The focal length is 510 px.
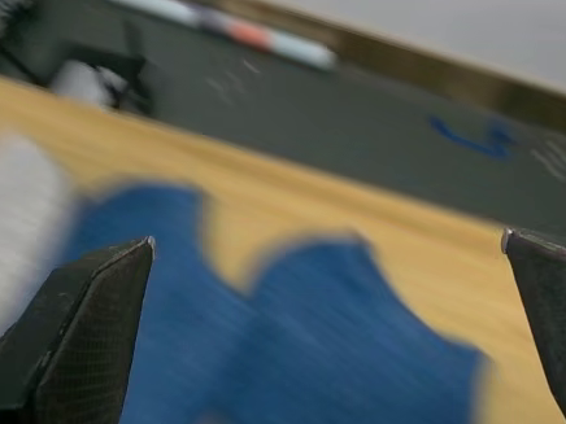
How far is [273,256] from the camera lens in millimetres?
194

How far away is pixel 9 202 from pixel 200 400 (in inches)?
4.58

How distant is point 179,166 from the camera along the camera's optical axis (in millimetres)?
216

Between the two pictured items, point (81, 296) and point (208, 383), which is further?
point (208, 383)

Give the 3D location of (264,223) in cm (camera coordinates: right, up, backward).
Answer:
(-0.8, -0.4, -20.1)

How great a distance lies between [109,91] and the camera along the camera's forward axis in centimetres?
89.5

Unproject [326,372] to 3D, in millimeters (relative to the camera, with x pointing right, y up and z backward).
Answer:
(14, -54, -171)

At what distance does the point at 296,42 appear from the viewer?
105.2cm

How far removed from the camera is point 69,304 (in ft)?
0.23

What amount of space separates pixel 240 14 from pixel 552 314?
3.669 feet

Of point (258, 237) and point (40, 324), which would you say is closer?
point (40, 324)

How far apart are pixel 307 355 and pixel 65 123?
15.2 cm

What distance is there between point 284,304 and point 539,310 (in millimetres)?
103

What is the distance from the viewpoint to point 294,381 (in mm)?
171

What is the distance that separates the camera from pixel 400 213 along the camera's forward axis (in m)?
0.20

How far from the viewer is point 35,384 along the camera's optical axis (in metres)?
0.06

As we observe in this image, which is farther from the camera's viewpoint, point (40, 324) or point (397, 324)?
point (397, 324)

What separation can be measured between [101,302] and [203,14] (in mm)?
1104

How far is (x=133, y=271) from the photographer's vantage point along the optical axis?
93 millimetres

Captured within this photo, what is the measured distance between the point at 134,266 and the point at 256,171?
12.3cm

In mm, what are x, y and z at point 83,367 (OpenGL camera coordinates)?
(-28, -22, -71)
